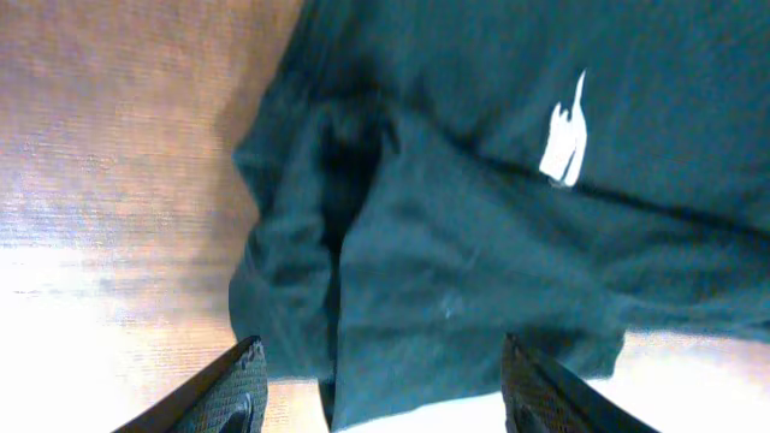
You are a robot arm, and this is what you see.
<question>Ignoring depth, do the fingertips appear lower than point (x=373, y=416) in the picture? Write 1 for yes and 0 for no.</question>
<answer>0</answer>
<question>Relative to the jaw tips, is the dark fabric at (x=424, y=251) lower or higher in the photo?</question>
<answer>higher</answer>
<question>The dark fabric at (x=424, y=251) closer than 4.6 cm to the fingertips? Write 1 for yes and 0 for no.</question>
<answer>0</answer>
